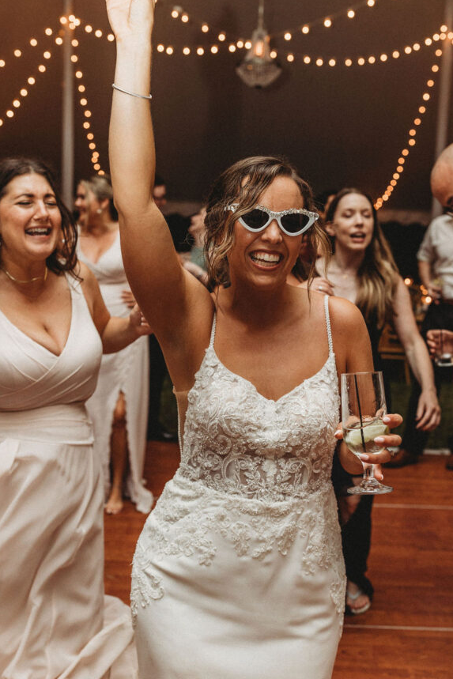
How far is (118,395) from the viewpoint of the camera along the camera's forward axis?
4.32 meters

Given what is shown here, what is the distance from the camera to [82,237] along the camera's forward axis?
4266 millimetres

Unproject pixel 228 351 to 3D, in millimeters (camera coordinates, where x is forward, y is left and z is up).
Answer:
(1538, -5, -24)

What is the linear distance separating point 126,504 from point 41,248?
248 cm

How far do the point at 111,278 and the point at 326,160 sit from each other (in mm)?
4410

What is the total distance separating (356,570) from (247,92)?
5.54 m

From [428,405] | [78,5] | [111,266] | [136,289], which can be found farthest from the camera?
[78,5]

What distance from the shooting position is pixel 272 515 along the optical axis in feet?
4.87

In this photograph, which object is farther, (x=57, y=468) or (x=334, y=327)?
(x=57, y=468)

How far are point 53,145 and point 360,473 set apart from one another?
18.5 ft

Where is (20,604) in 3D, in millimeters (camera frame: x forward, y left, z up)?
(2092, 579, -746)

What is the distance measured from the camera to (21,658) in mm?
2059

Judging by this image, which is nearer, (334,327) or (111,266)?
(334,327)

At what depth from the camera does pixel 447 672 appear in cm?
277

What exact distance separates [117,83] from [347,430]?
2.51 ft

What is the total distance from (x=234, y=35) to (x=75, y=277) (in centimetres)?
524

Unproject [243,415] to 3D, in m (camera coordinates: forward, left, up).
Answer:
(1.45, -0.03, -0.15)

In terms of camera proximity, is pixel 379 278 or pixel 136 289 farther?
pixel 379 278

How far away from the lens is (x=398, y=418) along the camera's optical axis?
1.41 meters

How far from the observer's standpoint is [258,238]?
4.78ft

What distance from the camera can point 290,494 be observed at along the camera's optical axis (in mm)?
1505

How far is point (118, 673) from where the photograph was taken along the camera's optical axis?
2273 mm

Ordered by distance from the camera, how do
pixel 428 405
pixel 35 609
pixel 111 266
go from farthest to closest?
1. pixel 111 266
2. pixel 428 405
3. pixel 35 609
